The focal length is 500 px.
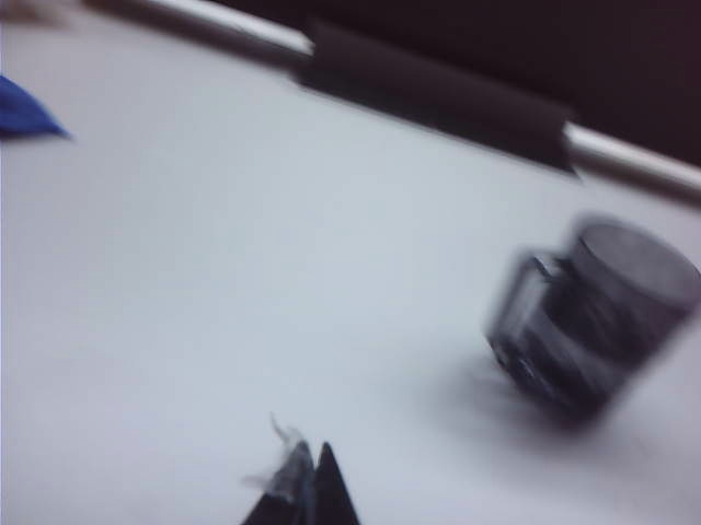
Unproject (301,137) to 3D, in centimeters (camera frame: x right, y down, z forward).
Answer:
(-5.9, -12.8, 50.2)

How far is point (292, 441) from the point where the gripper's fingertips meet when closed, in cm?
15.3

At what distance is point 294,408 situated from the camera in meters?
0.252

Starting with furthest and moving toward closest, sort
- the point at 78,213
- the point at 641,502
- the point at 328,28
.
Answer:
1. the point at 328,28
2. the point at 78,213
3. the point at 641,502

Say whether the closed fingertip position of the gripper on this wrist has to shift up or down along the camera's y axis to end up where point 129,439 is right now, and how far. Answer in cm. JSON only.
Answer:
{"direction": "down", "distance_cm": 3.8}

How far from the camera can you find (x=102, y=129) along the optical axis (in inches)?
15.88

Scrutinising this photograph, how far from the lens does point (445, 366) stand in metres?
0.307

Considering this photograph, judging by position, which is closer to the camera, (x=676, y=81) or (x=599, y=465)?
(x=599, y=465)

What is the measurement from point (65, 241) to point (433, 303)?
9.35 inches

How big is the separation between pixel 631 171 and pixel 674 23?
0.649ft

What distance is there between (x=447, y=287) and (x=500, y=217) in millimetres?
152

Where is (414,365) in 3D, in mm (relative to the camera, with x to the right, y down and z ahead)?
(33, 62, 300)

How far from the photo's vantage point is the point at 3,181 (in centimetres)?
32.2

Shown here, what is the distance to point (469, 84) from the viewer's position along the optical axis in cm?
66.7

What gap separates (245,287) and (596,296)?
201 millimetres

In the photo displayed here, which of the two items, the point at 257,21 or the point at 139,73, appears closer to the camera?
the point at 139,73

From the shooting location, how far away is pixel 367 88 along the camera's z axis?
2.200ft

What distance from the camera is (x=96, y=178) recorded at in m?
0.352

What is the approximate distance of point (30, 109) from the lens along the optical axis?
0.381 m

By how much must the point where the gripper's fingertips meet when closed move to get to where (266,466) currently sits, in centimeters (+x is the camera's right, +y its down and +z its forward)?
(-3.3, 5.4, 13.0)

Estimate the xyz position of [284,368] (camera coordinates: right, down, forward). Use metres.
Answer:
(-0.041, 0.057, 0.270)

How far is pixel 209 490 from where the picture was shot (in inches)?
8.26

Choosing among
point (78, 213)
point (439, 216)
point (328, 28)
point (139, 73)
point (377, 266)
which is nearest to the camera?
point (78, 213)

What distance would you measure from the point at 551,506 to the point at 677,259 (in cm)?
16.0

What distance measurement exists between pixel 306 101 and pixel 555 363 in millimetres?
419

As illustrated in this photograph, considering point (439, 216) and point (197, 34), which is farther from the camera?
point (197, 34)

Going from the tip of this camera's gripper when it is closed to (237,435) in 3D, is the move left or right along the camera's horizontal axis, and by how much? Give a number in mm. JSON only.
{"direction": "left", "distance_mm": 48}
